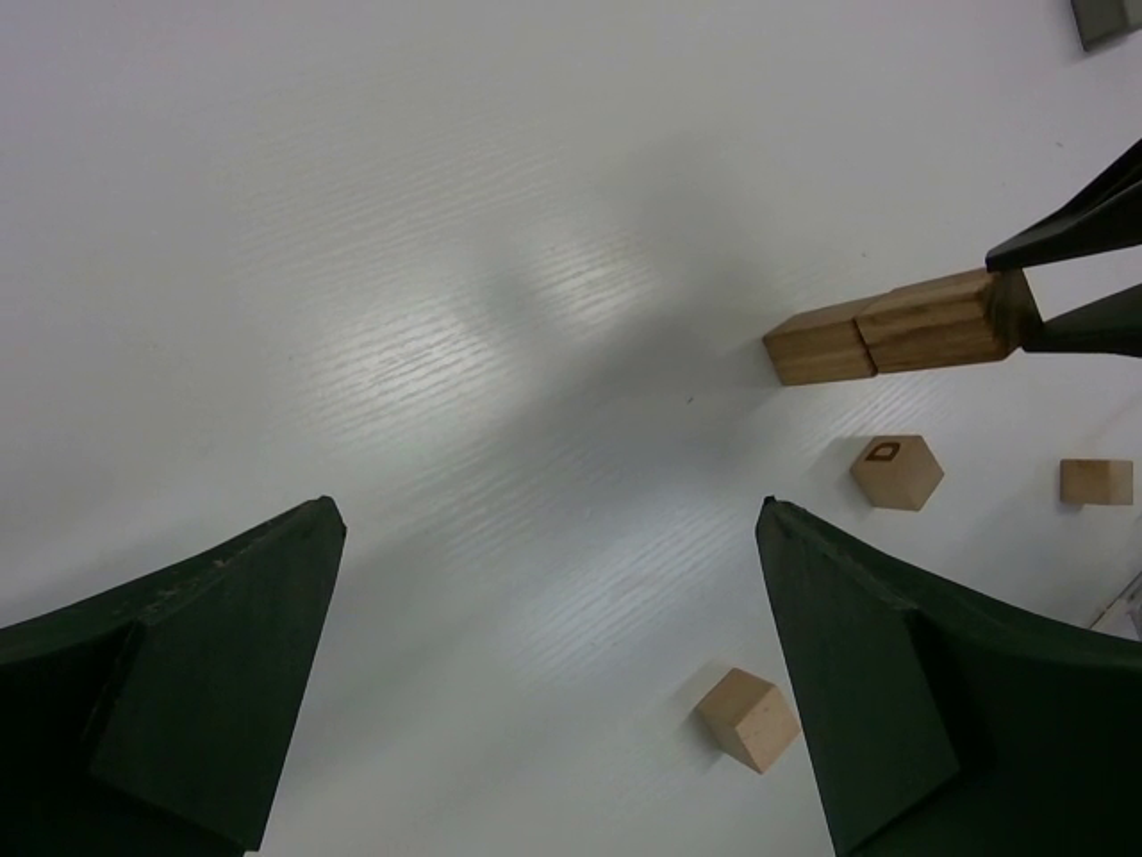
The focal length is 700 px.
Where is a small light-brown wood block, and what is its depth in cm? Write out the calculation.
Location: (752, 718)
Endpoints: (723, 747), (777, 689)
Size in pixels = √((777 - 723)² + (747 - 689)²) = 79 px
Actual size ≈ 3.8 cm
Distance = focal length × actual size / size in pixels = 700 × 3.8 / 79 = 33.7 cm
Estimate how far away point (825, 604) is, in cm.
11.1
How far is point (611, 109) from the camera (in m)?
0.326
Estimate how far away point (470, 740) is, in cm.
28.6
